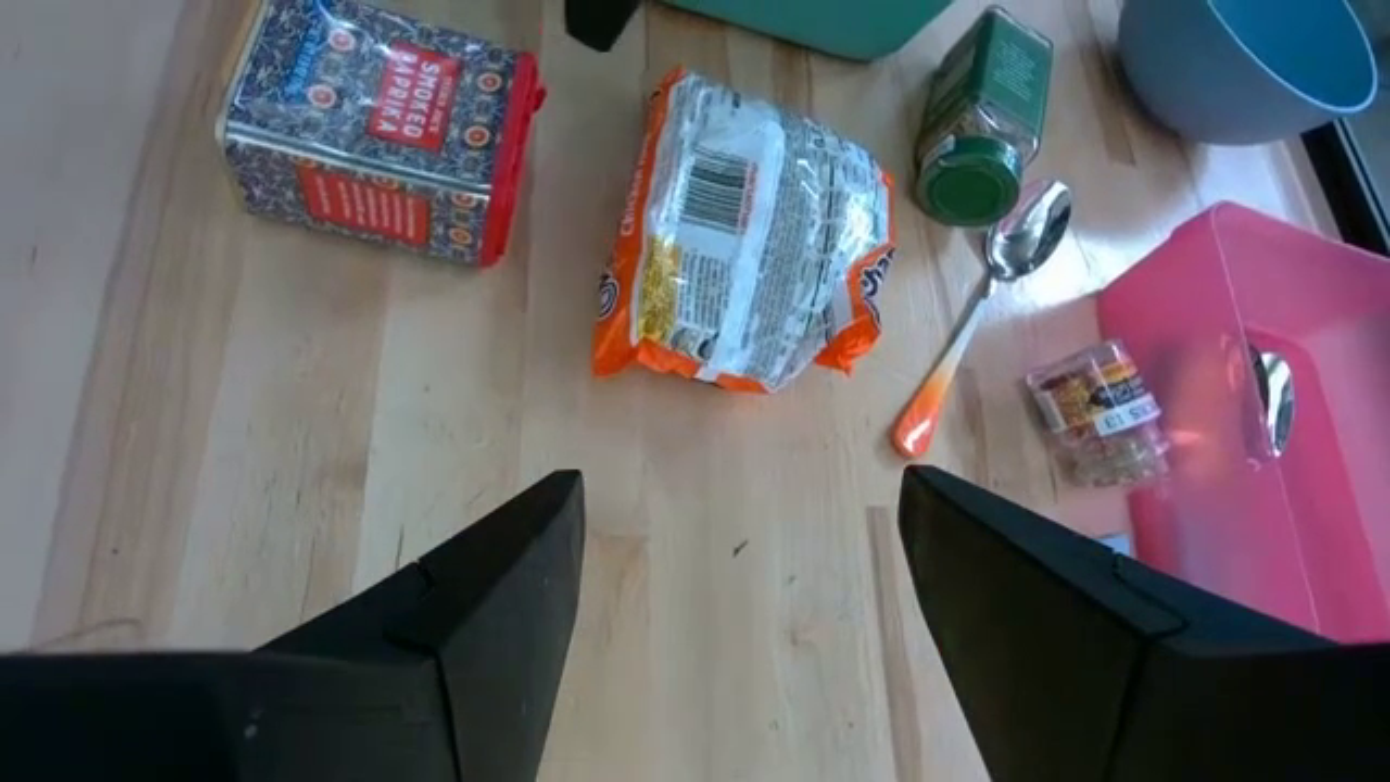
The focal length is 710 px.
Is the green spice jar less or more of a hazard to an arm working on the right side of the view than to one on the left? Format: JSON
=> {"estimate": "more"}
Which side of the noodle packet at x=743, y=226, right or left as the camera sees it, would you poke so that it slides closer to the green spice jar? Format: JSON
=> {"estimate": "left"}
